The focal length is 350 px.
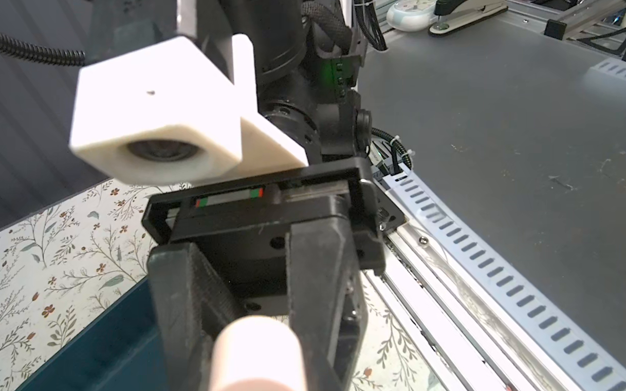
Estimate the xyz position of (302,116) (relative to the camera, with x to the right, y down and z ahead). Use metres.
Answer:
(-0.007, -0.042, 0.195)

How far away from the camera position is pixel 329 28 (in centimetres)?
23.0

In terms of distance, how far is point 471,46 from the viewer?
0.676m

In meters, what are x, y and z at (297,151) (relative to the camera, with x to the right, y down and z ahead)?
(-0.007, -0.016, 0.135)

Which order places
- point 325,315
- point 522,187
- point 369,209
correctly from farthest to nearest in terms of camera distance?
point 522,187 → point 369,209 → point 325,315

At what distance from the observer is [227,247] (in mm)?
138

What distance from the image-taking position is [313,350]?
3.53 inches

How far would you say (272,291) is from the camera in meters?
0.164

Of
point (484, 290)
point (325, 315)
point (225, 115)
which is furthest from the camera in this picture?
point (484, 290)

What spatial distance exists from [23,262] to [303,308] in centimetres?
57.9

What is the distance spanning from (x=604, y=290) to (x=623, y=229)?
0.076 m

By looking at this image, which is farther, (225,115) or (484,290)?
(484,290)

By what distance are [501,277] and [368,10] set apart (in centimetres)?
51.7

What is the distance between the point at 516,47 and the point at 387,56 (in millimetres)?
210

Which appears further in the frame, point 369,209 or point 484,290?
point 484,290

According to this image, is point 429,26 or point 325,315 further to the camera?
point 429,26

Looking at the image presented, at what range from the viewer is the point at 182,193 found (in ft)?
0.490

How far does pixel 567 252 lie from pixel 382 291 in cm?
18.7

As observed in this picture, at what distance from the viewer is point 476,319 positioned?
37.6 centimetres

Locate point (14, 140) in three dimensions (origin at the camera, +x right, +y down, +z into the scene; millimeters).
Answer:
(-520, -87, 520)

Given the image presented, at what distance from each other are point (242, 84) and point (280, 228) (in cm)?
5.5

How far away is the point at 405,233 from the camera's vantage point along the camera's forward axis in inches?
17.39

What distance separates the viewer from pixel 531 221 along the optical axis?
1.432 ft
